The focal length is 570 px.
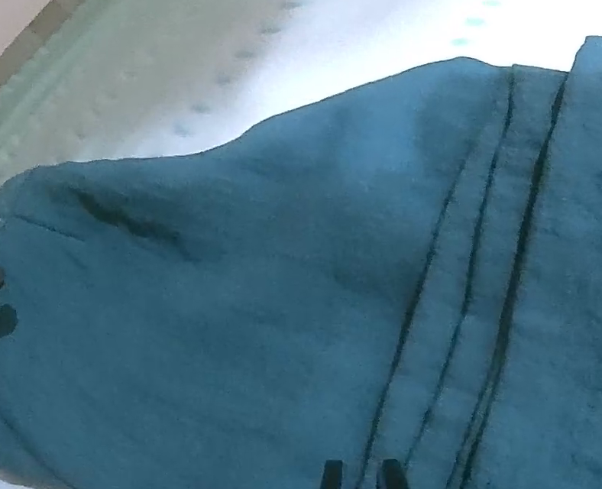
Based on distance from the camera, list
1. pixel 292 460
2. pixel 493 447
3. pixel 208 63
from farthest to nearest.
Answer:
pixel 208 63, pixel 292 460, pixel 493 447

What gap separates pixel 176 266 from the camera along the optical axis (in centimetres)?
24.9

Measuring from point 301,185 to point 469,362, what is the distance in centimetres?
10.0

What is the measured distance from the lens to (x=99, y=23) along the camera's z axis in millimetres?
575

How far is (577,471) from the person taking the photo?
132 mm

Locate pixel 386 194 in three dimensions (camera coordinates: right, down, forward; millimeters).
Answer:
(30, -18, 204)

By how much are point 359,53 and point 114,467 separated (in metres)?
0.227

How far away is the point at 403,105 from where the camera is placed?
0.721 ft

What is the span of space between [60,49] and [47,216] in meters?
0.389

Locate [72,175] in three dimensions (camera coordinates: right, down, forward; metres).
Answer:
(-0.123, -0.041, 0.292)

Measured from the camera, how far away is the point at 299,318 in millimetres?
208

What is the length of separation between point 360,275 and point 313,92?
0.119 metres

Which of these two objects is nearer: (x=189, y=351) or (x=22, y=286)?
(x=189, y=351)

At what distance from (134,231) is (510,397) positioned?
188mm

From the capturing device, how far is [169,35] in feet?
1.435

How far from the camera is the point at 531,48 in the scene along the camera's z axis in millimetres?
222

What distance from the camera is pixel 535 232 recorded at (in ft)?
0.531

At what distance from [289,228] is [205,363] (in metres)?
0.063

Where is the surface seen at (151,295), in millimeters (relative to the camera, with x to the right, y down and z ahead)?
(-68, 21, 252)

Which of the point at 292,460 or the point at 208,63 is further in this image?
the point at 208,63

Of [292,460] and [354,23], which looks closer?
[292,460]

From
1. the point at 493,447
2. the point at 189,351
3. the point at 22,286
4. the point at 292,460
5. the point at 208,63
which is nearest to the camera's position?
the point at 493,447

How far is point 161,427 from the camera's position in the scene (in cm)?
21.8
